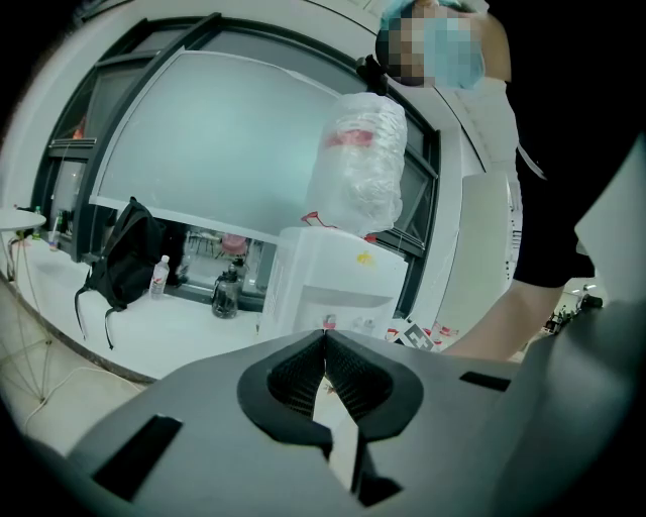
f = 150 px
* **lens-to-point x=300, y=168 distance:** 89.8 cm
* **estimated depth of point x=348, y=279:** 29.9 cm
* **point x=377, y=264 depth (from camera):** 32.5 cm
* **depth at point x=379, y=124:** 33.0 cm
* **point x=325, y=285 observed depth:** 28.1 cm
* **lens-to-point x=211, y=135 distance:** 65.2 cm
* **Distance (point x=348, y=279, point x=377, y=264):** 7.8 cm
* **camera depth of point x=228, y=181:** 75.3 cm
